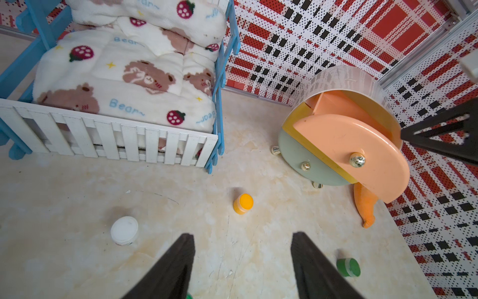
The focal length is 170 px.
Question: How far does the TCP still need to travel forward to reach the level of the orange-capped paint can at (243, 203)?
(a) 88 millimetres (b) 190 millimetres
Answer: b

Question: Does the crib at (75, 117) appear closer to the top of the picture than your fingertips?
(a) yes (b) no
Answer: a

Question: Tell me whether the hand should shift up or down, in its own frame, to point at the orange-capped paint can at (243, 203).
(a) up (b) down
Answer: b

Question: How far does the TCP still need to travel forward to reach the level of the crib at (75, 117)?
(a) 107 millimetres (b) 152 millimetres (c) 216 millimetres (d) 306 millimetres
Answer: b

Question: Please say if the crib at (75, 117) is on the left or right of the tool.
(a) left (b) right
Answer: a

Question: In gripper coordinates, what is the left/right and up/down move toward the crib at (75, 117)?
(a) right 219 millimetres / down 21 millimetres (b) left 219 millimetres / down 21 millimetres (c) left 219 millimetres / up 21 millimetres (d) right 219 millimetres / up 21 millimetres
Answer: c

